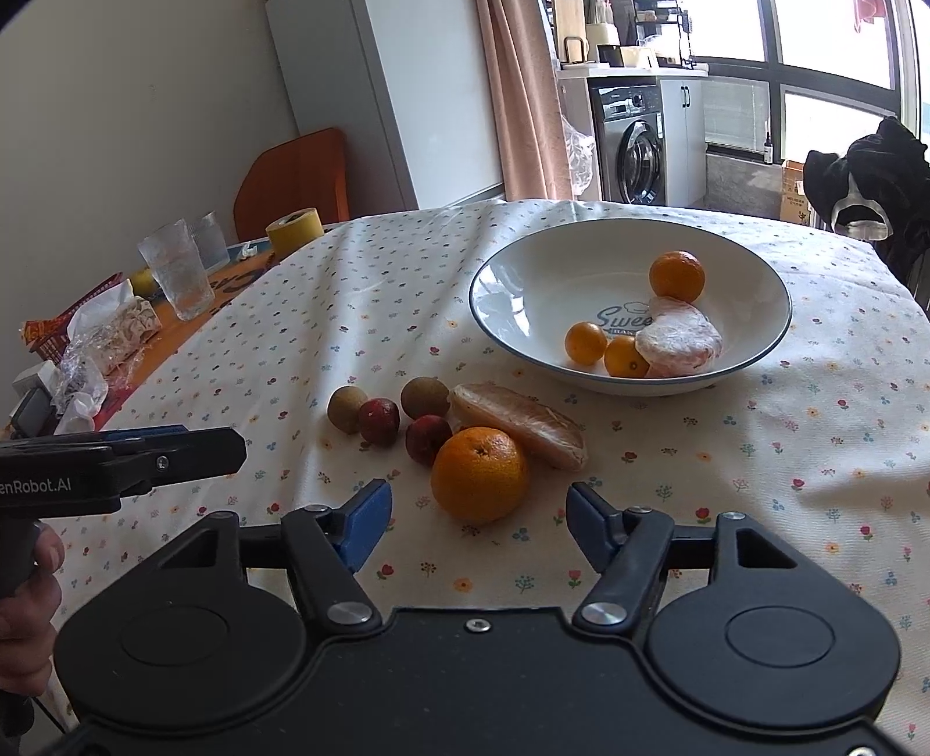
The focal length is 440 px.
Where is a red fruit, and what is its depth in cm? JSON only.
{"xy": [428, 431], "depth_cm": 21.3}
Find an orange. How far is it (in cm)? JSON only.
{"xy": [479, 478], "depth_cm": 17.3}
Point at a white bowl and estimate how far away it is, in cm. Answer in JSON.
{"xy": [560, 277], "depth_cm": 32.2}
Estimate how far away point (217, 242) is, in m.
0.625
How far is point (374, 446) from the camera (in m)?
0.238
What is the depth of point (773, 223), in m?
0.390
